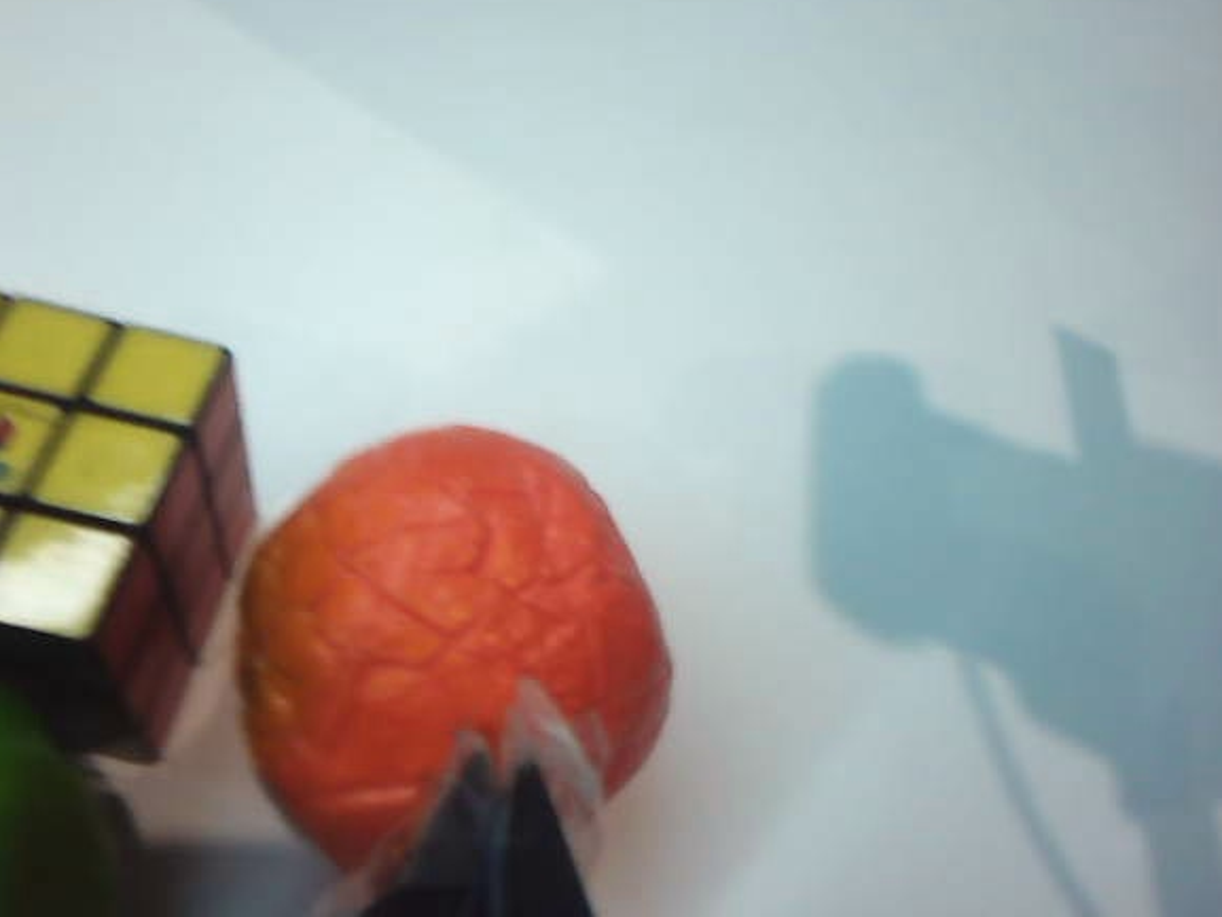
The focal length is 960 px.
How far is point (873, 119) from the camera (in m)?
0.351
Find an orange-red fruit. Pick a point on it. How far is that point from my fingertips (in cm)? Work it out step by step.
Where the fingertips would meet: at (497, 797), depth ≈ 9.5 cm
Orange-red fruit: at (454, 566), depth ≈ 13.7 cm
Forward = object depth − fingertip depth = 13.7 − 9.5 = 4.2 cm
Right of the fingertips ≈ -1.0 cm
Down from the fingertips ≈ -1.6 cm
Total distance = √(forward² + right² + down²) = √(4.2² + (-1.0)² + (-1.6)²) = 4.6 cm
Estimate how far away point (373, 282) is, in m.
0.259
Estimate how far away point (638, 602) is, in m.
0.152
